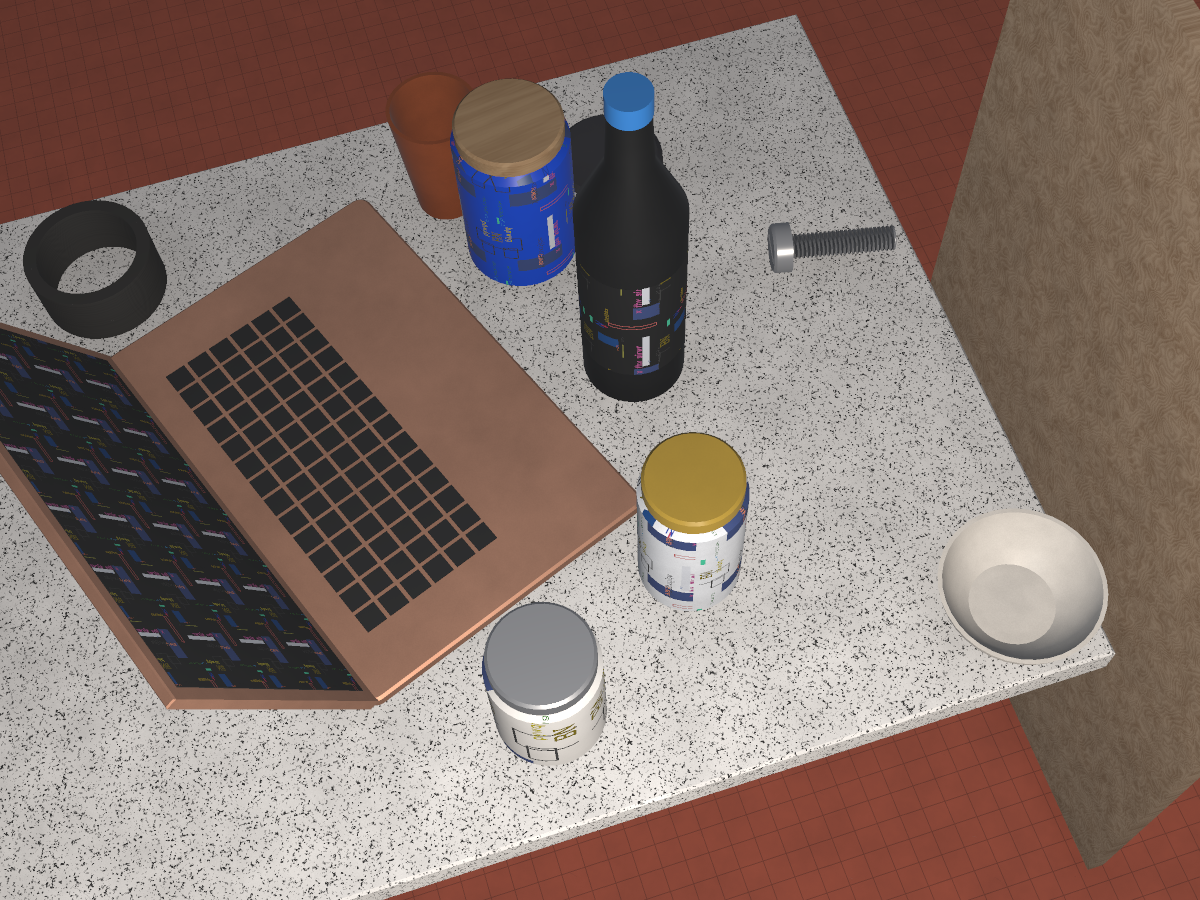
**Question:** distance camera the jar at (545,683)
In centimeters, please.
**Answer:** roughly 94.4 cm

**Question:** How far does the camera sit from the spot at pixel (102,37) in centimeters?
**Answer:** roughly 254.2 cm

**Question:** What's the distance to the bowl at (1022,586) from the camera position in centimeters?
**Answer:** roughly 108.3 cm

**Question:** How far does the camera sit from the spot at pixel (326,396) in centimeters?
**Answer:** roughly 115.9 cm

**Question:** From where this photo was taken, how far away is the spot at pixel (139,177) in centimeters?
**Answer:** roughly 240.8 cm

